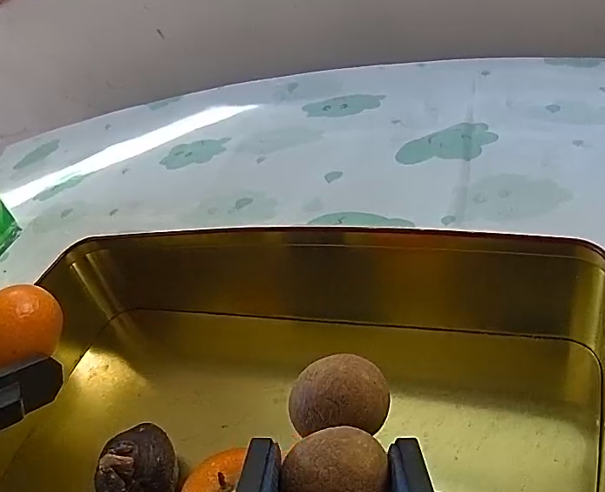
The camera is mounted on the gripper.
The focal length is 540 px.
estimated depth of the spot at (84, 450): 20.5cm.
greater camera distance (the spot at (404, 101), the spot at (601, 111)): The spot at (404, 101).
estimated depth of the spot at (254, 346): 22.6cm.
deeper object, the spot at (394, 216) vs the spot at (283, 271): The spot at (394, 216).
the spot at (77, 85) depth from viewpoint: 79.3cm.
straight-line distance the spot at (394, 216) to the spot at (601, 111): 18.0cm.
